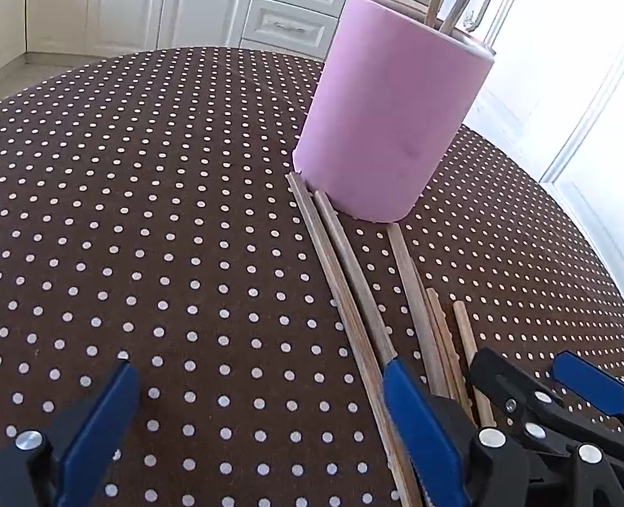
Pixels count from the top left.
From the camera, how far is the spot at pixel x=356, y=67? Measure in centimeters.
15.3 centimetres
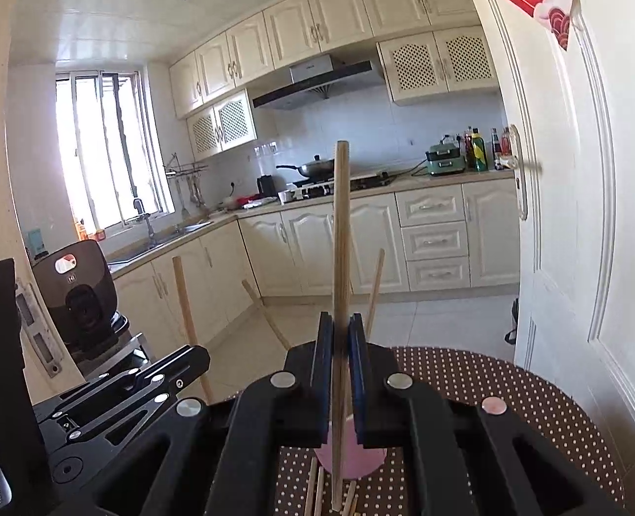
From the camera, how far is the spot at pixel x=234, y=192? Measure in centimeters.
269.7 centimetres
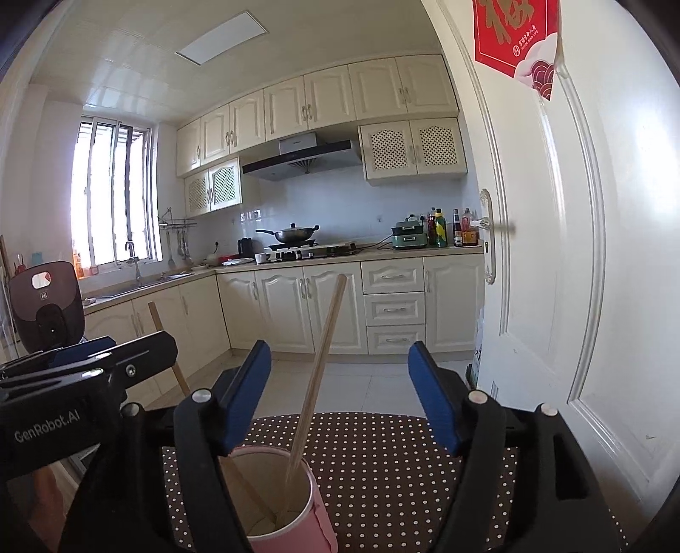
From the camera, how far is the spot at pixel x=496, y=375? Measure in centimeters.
56.1 centimetres
